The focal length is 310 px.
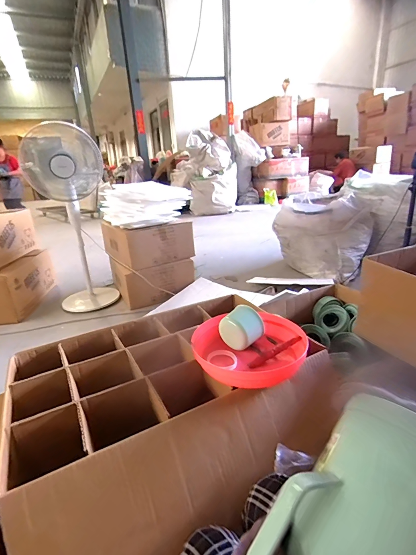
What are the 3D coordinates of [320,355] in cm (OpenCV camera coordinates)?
(23.5, 16.2, 64.9)

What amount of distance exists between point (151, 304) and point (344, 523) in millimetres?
1937

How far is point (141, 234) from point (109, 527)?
70.03 inches

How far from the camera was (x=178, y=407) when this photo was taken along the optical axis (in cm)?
65.5

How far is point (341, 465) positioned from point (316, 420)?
341 mm

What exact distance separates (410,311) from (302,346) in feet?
1.331

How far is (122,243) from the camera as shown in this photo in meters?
2.091

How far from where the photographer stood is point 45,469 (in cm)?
51.5

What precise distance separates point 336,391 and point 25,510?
553mm

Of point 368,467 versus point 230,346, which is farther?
point 230,346

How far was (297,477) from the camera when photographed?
0.990 feet

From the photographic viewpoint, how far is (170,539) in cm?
45.3

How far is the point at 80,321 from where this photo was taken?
6.228 feet

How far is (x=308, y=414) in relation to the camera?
61.8 centimetres

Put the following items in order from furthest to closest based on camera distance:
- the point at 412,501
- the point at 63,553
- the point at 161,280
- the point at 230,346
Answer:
the point at 161,280
the point at 230,346
the point at 63,553
the point at 412,501

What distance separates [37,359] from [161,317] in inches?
12.65

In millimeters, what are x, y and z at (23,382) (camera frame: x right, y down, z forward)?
(-361, 206, 609)

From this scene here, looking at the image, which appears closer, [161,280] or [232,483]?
[232,483]

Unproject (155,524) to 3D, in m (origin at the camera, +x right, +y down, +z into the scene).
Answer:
(-0.076, 0.354, 0.449)

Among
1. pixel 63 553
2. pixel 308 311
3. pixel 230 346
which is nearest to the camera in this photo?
pixel 63 553

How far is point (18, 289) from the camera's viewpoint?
6.492 ft

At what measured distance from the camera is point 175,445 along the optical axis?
19.27 inches

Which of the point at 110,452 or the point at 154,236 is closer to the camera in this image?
the point at 110,452
